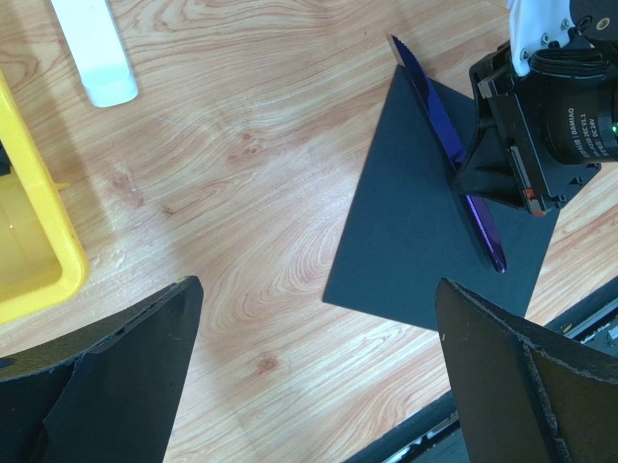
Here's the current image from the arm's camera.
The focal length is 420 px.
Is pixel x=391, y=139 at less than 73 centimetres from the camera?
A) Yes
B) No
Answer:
A)
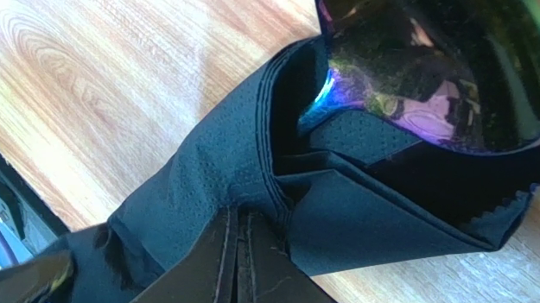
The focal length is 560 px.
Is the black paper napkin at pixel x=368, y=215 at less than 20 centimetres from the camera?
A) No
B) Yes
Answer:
B)
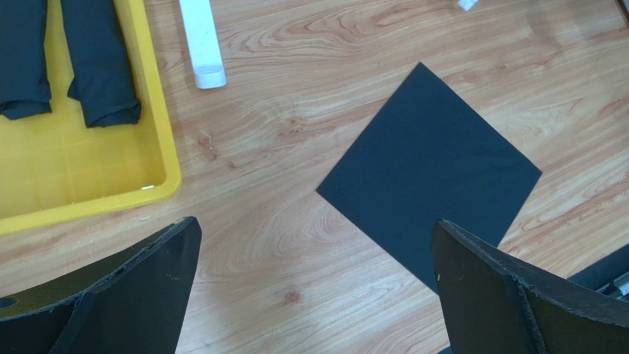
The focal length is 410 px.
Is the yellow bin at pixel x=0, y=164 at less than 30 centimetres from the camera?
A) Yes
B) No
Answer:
B)
